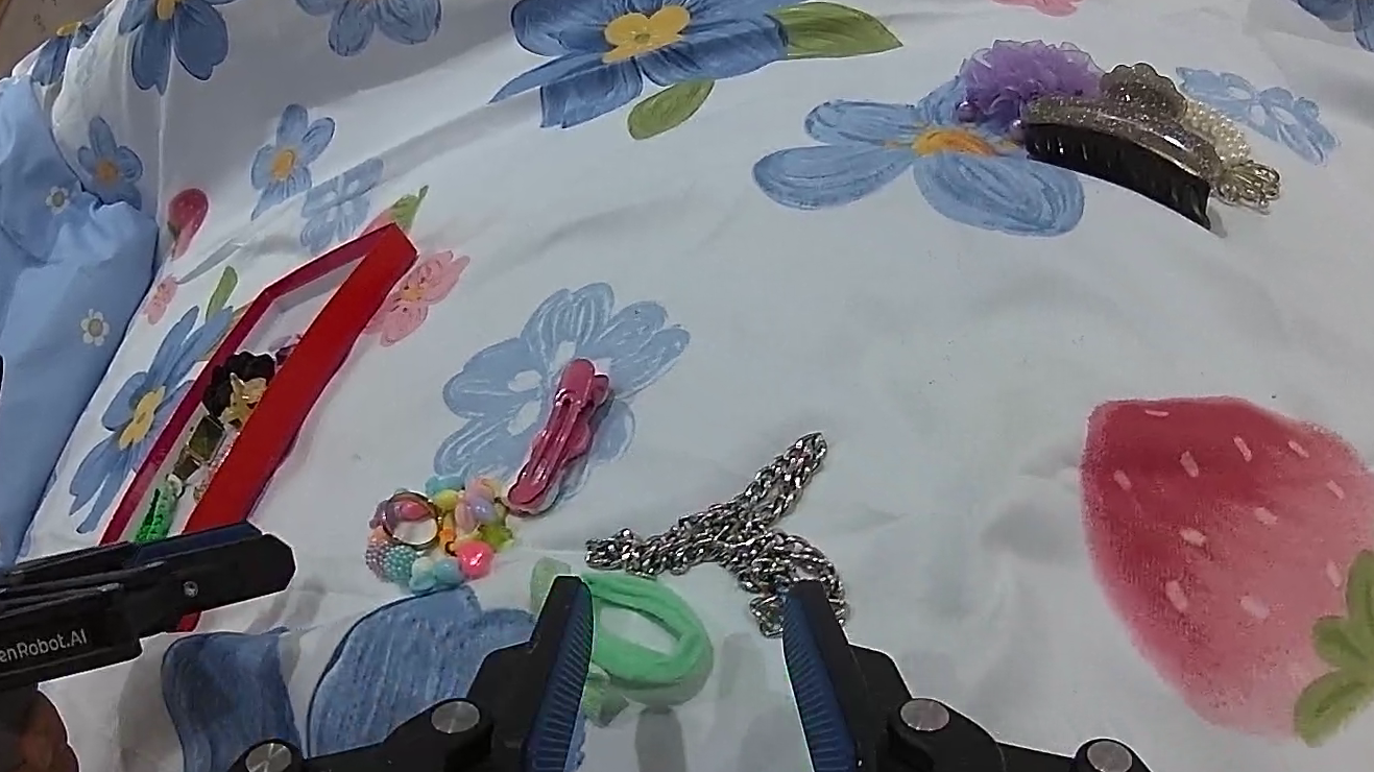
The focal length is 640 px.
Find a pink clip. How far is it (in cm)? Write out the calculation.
Pixel: (582, 388)
Edge pixels: (528, 514), (595, 368)
Apparent span = √((595 − 528)² + (514 − 368)²) = 161 px
Physical span ≈ 5.7 cm
Distance = focal length × physical span / apparent span = 640 × 5.7 / 161 = 22.7 cm
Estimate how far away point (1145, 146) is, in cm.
18.6
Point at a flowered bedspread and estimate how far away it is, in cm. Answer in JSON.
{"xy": [698, 21], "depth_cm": 43.9}
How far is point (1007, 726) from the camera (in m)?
0.12
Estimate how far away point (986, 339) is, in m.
0.18
